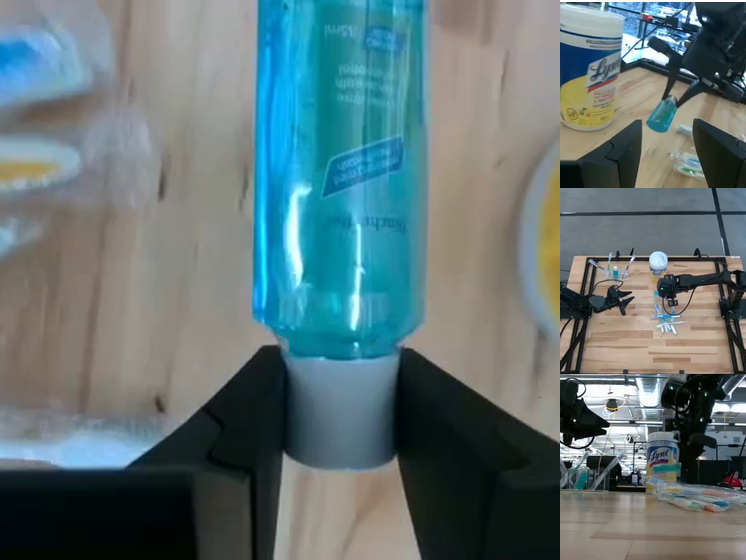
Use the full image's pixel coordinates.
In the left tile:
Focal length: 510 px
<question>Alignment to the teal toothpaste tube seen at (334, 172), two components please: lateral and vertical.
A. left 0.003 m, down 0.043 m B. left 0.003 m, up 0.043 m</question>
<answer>B. left 0.003 m, up 0.043 m</answer>
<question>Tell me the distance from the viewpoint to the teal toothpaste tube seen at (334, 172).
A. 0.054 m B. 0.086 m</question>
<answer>B. 0.086 m</answer>
